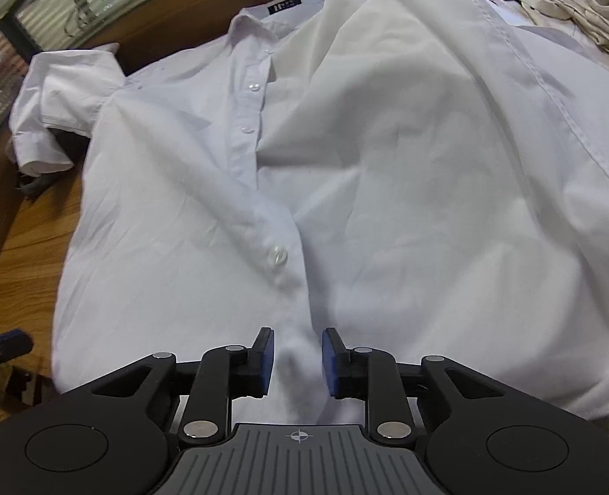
If you stretched a string from point column 66, row 55 straight to point column 569, row 234, how long would it be? Answer in mm. -> approx. 665 millimetres
If you stretched a string from point column 427, row 267 straight to point column 362, row 317, how long would it be? Answer in mm. -> approx. 48 millimetres
If you stretched a string from point column 195, row 292 straight to point column 213, row 125, how long would it be? Answer in mm. -> approx. 178 millimetres
Estimate how far from the lens point column 569, row 234 is. Answer in mm. -> approx. 127 millimetres
Estimate the camera's range to point column 362, row 317. Answer in mm. -> approx. 187 millimetres
I need to know which of point column 195, row 292 and point column 213, row 125 is farther from the camera. -> point column 213, row 125
